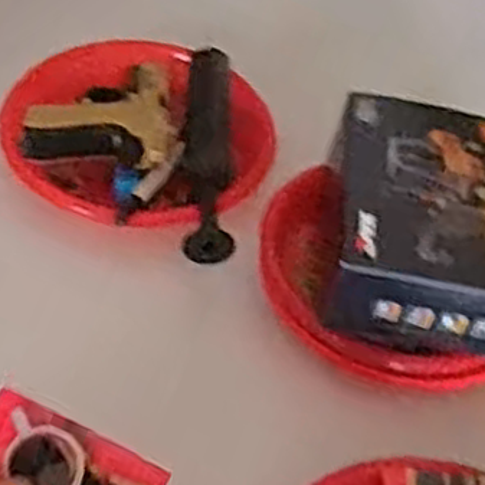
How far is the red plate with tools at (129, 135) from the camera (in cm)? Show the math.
Edge pixels: (19, 79), (264, 179)
True span ≈ 16.1 cm
Span in pixels = √((264 − 19)² + (179 − 79)²) = 265 px
Focal length ≈ 970 px
Distance = focal length × true span ÷ span in pixels = 970 × 16.1 ÷ 265 = 58.9 cm
